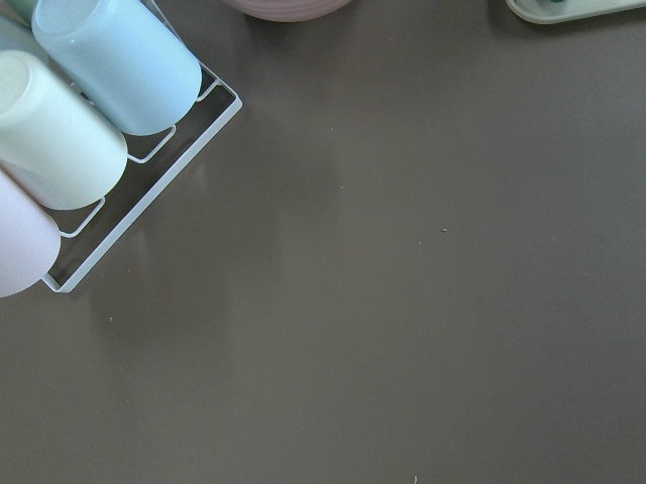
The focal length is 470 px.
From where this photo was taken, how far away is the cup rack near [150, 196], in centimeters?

40.5 cm.

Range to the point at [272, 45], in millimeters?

420 mm.

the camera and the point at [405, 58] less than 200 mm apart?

No.

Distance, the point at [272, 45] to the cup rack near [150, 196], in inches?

6.7 in.

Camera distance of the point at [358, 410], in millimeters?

365 mm.

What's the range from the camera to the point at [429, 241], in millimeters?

378 mm.

